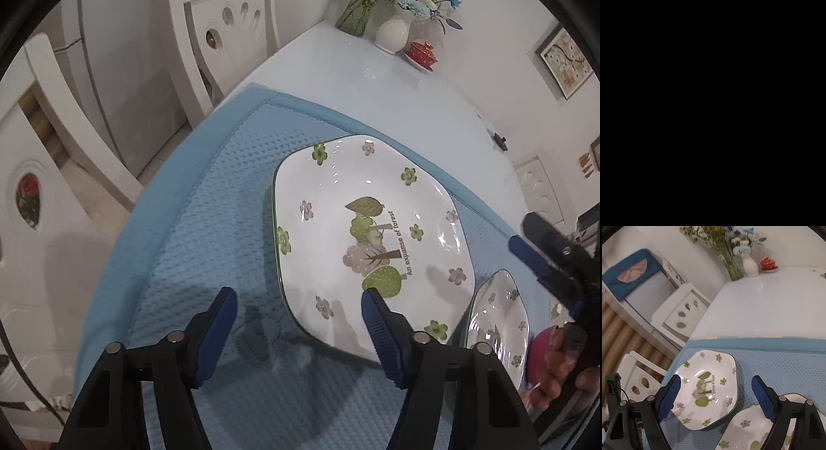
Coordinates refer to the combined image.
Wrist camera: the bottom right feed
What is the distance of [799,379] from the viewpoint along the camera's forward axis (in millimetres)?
134

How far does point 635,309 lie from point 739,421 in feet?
3.19

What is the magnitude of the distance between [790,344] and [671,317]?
1.597 ft

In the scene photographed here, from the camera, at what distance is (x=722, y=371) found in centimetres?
23.0

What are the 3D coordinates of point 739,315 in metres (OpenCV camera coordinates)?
(0.091, -0.082, 0.364)

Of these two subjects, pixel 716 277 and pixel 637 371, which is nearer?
pixel 637 371

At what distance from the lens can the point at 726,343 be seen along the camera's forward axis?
0.28m

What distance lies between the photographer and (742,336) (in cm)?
28.8

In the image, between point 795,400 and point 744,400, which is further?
point 744,400

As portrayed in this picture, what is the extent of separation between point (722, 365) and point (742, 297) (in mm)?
340

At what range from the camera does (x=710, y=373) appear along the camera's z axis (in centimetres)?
24.9

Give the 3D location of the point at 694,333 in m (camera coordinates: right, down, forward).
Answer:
(-0.083, -0.020, 0.446)

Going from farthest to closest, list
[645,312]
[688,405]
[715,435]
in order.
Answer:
1. [645,312]
2. [688,405]
3. [715,435]

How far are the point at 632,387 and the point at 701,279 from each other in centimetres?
73.9

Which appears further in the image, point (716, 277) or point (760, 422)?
point (716, 277)

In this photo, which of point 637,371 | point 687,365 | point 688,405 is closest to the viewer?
point 688,405

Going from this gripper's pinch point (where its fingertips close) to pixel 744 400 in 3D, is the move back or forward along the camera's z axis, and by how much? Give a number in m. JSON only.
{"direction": "forward", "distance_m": 0.044}

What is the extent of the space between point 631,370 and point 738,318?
0.47 meters

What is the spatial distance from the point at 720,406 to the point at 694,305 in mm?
537

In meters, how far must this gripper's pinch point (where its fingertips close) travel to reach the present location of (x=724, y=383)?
0.10

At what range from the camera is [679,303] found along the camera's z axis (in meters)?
0.52

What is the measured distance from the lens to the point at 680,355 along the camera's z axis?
0.37 meters

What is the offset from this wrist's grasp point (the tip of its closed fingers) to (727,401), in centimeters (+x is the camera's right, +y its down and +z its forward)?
(2.4, 7.0, 4.7)

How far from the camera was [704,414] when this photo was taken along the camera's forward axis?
0.18 meters

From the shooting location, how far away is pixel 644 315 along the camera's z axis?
0.76m

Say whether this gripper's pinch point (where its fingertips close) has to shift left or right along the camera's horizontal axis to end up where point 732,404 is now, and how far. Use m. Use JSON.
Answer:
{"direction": "right", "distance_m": 0.029}

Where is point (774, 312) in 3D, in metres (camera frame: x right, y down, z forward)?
(0.185, -0.082, 0.285)
